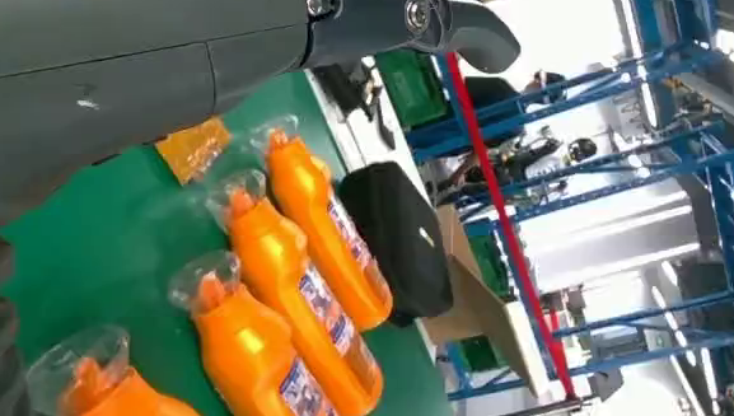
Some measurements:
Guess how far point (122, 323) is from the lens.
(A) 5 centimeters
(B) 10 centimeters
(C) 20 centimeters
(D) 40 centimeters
(D)
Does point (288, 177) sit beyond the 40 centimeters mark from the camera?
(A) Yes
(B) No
(A)
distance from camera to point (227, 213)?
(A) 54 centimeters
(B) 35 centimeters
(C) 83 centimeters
(A)
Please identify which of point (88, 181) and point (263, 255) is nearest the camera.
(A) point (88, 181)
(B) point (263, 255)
(A)
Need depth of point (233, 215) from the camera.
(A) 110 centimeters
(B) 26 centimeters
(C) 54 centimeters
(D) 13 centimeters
(C)
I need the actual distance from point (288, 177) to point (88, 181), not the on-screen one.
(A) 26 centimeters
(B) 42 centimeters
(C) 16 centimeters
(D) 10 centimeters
(A)
